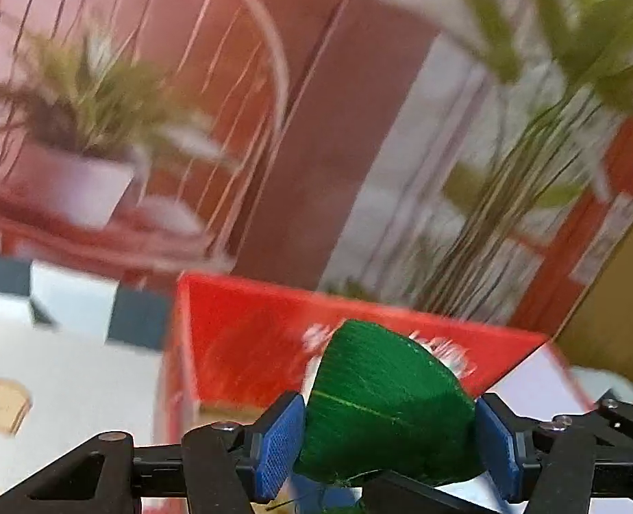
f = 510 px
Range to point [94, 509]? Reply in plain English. Depth: 6.7 cm.
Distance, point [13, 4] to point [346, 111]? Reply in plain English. ~39.7 cm
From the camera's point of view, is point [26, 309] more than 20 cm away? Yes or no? yes
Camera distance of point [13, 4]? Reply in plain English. Close to 43.0 cm.
